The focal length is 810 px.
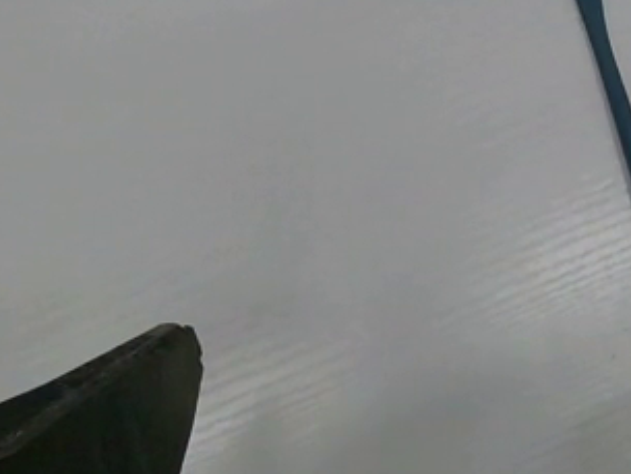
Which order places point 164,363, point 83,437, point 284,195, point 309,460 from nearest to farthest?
point 83,437, point 164,363, point 309,460, point 284,195

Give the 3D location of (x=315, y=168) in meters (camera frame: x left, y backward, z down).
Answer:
(-0.001, -0.296, -0.024)

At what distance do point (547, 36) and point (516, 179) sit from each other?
6.1 centimetres

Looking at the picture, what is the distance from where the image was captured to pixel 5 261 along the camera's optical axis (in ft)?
0.95

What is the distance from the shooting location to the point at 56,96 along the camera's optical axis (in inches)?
11.97

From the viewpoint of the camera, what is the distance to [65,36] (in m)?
0.31

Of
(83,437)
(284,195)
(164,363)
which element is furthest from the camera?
(284,195)

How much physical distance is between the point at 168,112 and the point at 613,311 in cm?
17.5

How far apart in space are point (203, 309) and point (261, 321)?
2.0 cm

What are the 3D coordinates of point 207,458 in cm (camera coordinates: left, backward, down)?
(3.4, -27.2, 7.2)

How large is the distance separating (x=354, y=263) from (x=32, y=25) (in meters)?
0.14

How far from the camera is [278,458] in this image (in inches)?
10.69

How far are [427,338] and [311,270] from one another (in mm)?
47

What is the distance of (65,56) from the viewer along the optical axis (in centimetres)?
30.8

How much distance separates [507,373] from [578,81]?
0.12 m

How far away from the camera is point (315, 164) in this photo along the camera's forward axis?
0.30m

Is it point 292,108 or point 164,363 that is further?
point 292,108

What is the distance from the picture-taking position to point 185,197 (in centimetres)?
29.4

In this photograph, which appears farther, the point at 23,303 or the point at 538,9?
the point at 538,9

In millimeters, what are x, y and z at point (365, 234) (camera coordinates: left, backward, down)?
(-18, -289, -1)

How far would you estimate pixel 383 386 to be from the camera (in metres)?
0.28

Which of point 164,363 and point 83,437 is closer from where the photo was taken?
point 83,437

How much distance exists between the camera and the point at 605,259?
0.935 feet
